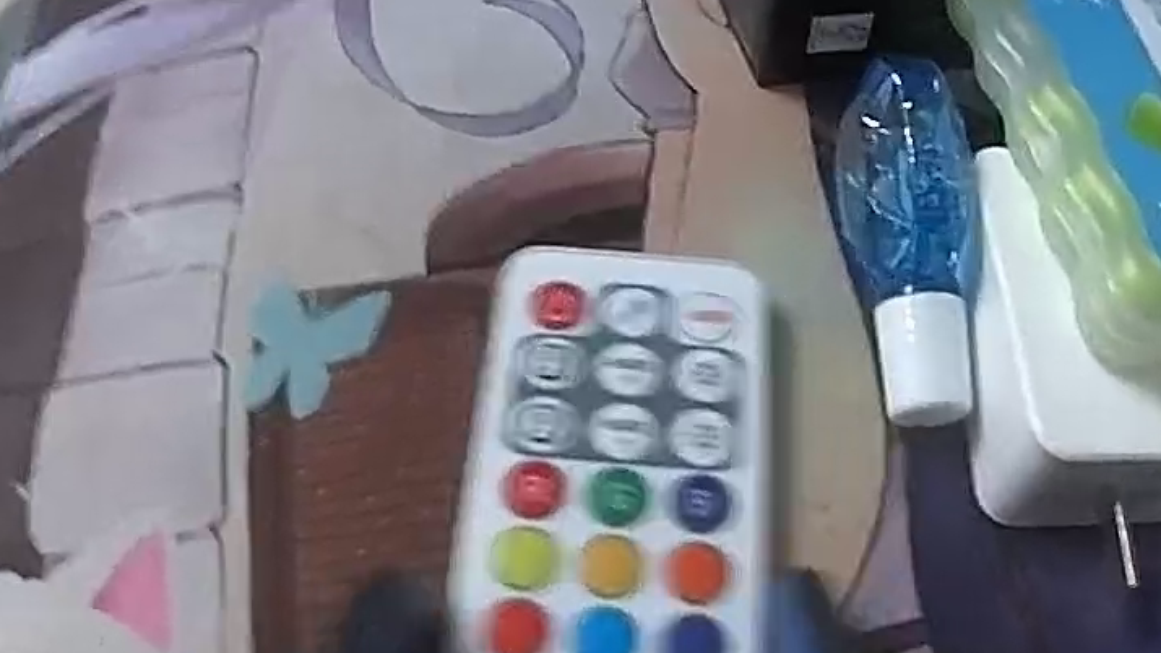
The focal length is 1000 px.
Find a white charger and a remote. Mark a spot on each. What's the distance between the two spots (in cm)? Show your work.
White charger: at (1122, 395), depth: about 11.8 cm
Remote: at (611, 533), depth: about 12.8 cm
Difference in the image plane: about 7.0 cm
Depth difference = 12.8 - 11.8 = 1.0 cm
Distance = sqrt(difference in the image plane^2 + depth difference^2) = sqrt(7.0^2 + 1.0^2) = 7.1 cm
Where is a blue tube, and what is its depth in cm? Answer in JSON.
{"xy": [911, 216], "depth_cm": 13.5}
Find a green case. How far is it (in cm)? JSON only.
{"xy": [1155, 135], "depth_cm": 12.2}
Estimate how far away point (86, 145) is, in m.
0.174
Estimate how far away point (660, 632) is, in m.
0.120
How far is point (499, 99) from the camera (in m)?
0.178
